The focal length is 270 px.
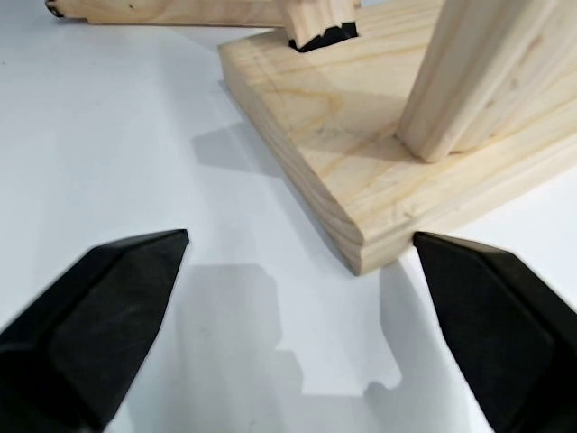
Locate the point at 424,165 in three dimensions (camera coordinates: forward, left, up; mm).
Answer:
(101, -48, 23)

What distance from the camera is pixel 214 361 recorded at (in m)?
0.090

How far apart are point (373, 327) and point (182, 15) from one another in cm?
27.1

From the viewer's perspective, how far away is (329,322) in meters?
0.096

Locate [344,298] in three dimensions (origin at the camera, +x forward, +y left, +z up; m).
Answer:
(0.101, -0.019, -0.026)

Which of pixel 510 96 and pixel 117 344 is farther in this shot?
pixel 510 96

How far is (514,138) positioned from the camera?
0.353ft

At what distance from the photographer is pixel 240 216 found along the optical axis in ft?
0.398

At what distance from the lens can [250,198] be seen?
126 mm

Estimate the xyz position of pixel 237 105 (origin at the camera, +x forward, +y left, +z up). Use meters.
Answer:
(0.169, 0.035, 0.076)

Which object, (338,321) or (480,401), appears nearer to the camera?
(480,401)

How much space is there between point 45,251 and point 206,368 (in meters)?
0.086

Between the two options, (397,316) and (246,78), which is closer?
(397,316)

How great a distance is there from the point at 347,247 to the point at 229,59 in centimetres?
12.5

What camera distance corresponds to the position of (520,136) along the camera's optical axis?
108 mm

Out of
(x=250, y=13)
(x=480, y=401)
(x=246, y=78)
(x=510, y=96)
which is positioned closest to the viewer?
(x=480, y=401)

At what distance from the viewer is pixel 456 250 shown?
75mm

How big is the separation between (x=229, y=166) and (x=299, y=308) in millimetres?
80

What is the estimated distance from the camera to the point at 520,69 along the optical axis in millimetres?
75

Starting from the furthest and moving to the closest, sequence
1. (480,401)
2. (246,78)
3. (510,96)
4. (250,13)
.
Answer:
(250,13) → (246,78) → (510,96) → (480,401)

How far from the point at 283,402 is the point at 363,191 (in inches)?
2.87

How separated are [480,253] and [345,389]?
2.20 inches

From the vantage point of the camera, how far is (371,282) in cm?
10.5
